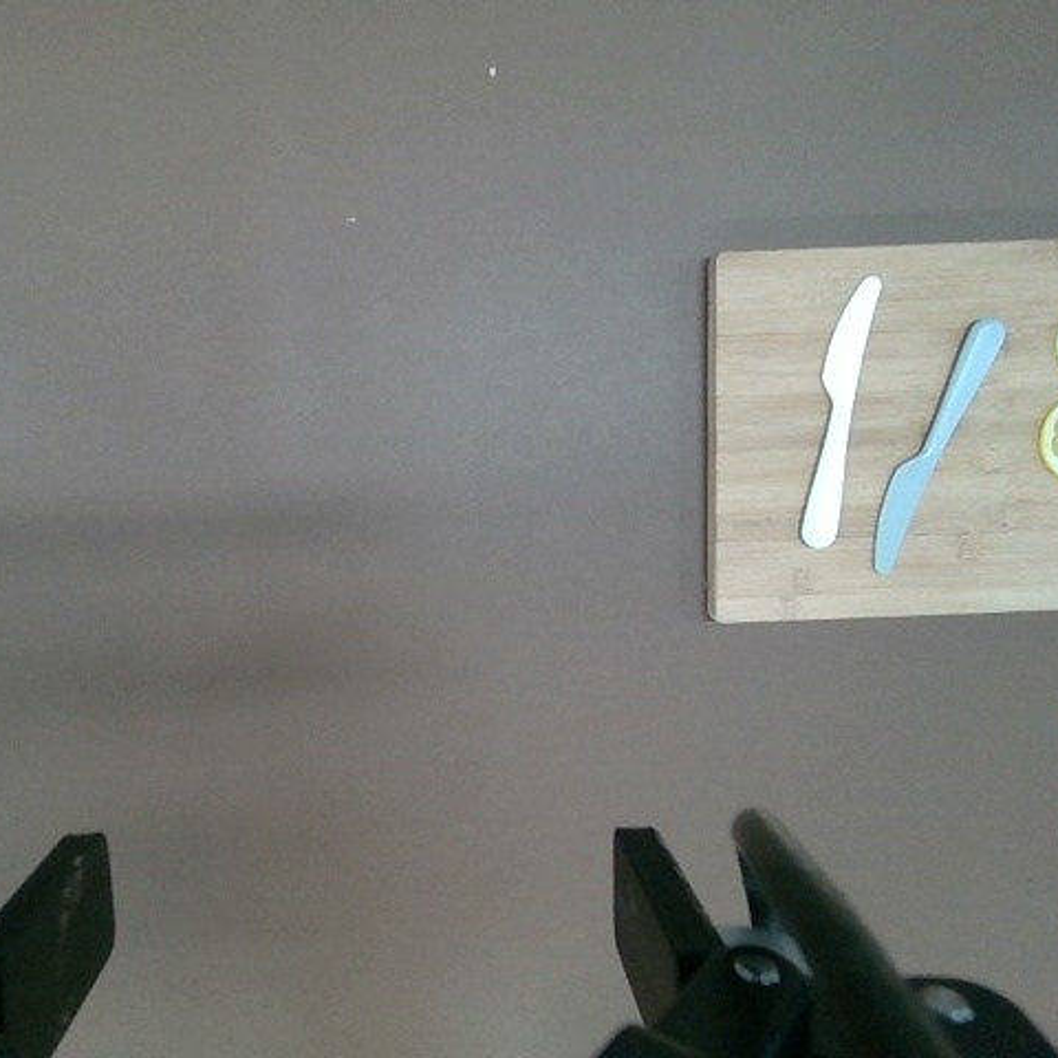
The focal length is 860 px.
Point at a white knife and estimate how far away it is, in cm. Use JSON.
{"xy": [849, 336], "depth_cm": 54.0}
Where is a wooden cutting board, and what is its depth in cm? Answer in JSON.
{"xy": [1008, 538], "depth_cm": 55.8}
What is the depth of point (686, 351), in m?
0.554
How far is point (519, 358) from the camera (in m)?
0.555
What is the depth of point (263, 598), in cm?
57.4
